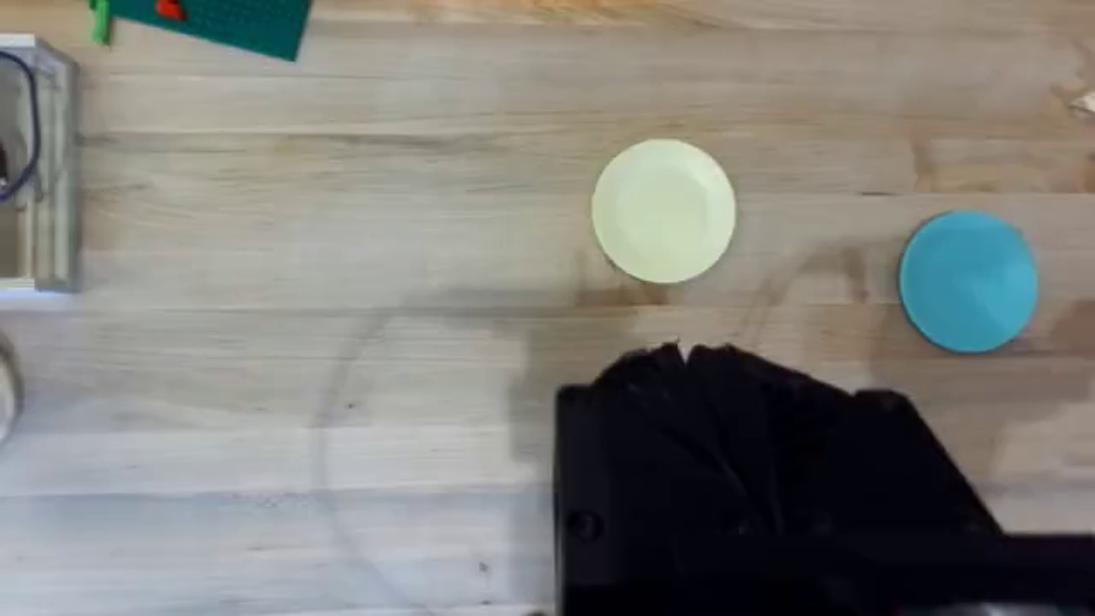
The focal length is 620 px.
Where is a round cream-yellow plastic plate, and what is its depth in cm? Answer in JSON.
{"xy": [662, 195], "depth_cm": 49.9}
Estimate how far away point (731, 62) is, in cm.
51.1
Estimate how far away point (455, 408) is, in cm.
48.6
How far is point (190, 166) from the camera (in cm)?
48.4
